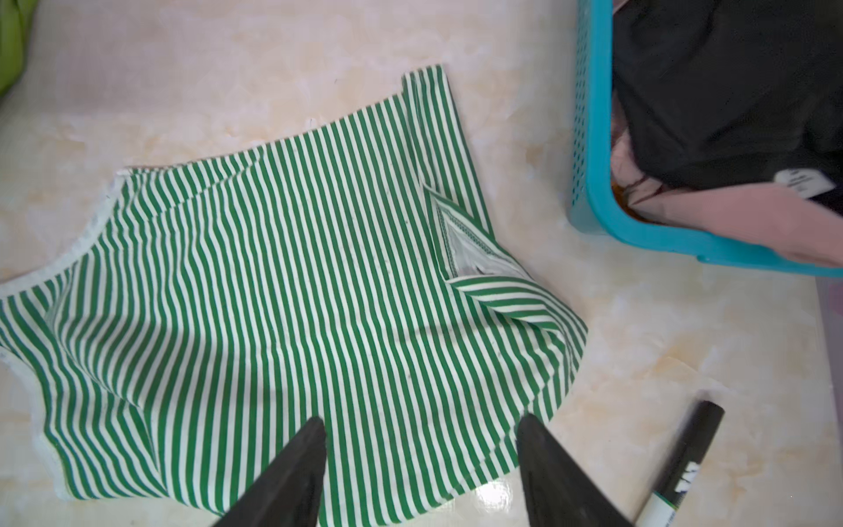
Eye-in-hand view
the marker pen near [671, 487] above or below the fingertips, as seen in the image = below
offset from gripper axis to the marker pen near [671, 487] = 19.5 cm to the right and 15.7 cm down
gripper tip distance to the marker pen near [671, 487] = 25.9 cm
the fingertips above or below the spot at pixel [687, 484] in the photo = above
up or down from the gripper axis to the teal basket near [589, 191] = up
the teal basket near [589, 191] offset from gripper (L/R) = 10.1 cm to the right
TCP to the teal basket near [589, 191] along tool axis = 10.7 cm
